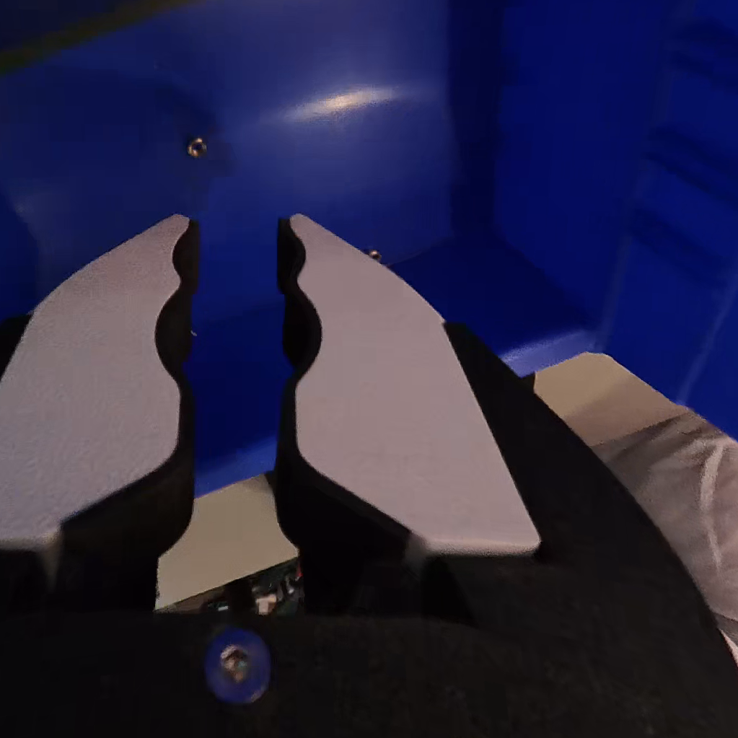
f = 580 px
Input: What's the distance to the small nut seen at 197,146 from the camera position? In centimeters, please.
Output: Roughly 14.3cm.
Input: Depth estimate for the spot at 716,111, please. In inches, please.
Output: Roughly 4.8in.
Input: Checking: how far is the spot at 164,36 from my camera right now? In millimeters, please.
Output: Roughly 119mm.
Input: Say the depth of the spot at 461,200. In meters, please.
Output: Roughly 0.199m.
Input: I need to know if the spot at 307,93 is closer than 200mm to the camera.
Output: Yep.
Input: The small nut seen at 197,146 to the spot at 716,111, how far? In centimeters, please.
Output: Roughly 11.4cm.
